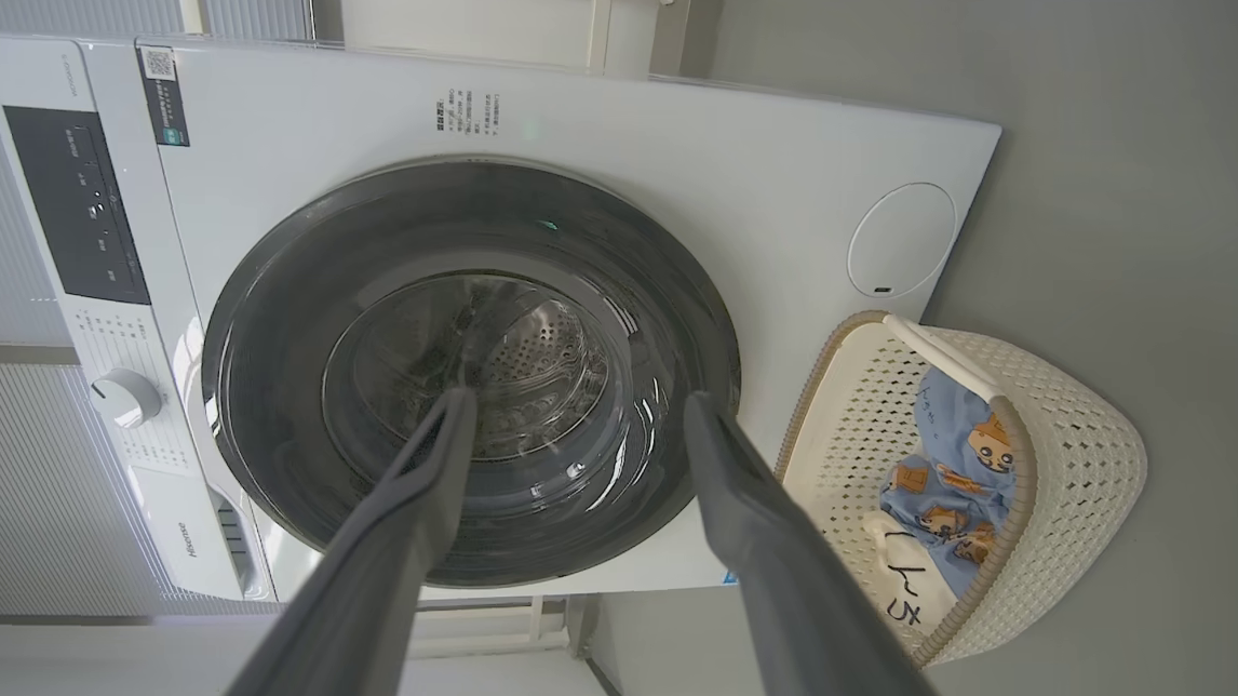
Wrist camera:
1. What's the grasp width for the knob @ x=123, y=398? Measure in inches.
2.0 in
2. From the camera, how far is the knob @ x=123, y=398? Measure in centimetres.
44.9 cm
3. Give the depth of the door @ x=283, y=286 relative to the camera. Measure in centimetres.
38.7 cm
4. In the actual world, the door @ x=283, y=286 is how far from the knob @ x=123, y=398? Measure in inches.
8.1 in
